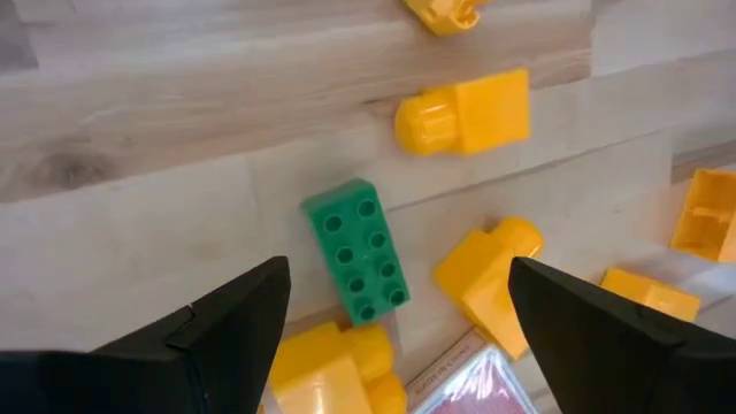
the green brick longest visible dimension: 2.5 inches
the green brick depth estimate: 6.4 inches
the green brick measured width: 1.2 inches
